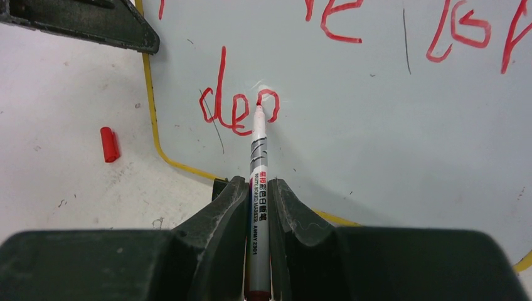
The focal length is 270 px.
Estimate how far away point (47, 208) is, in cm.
28.4
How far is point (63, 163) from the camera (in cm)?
30.2
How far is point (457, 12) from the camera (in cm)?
13.2
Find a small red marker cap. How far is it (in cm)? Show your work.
Location: (110, 144)
Edge pixels: (107, 126), (113, 162)
Size in the image = √((113 - 107)² + (162 - 126)²) = 36 px
True size ≈ 4.2 cm
Depth = focal length · true size / size in the image = 270 · 4.2 / 36 = 31.5 cm
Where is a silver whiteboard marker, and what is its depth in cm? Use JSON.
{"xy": [258, 157], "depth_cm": 15.3}
